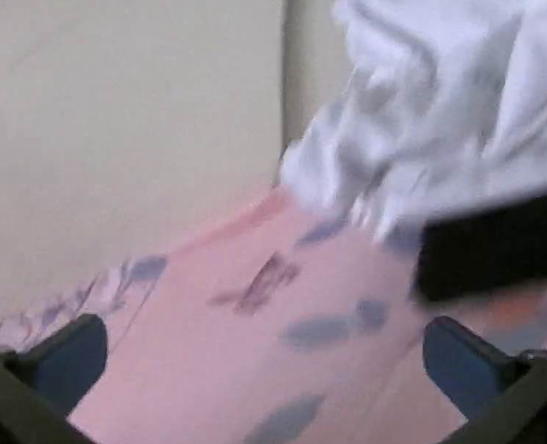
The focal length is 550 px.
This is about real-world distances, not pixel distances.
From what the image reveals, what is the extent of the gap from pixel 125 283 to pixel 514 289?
1.227 ft

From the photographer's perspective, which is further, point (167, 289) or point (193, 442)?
point (167, 289)

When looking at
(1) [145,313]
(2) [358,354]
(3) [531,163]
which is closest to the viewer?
(3) [531,163]

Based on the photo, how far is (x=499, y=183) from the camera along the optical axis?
213mm

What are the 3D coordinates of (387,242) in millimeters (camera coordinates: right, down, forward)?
(70, 13, 335)

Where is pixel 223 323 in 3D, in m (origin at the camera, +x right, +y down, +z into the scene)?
(-0.033, 0.066, 0.354)

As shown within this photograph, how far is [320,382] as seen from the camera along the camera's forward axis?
0.803 ft

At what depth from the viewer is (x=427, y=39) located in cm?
27.6

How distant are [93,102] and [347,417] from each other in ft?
1.144

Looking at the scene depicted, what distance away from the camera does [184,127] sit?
44.9 centimetres

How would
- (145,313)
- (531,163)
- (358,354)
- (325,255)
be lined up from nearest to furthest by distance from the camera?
(531,163) → (358,354) → (325,255) → (145,313)

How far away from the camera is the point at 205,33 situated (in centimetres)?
41.4

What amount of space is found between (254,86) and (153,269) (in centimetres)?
19.2

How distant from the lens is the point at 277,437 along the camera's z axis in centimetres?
22.6

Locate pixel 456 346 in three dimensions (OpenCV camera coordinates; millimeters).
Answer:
(43, 29, 121)

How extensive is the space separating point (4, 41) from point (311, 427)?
1.346 feet

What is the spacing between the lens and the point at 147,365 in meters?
0.351

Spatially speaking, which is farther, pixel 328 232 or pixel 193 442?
pixel 328 232

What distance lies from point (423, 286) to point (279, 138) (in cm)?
22.7

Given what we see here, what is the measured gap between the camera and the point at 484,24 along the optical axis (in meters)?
0.252

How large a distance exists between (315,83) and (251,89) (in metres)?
0.052

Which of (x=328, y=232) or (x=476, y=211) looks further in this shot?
(x=328, y=232)

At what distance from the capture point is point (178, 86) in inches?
17.10
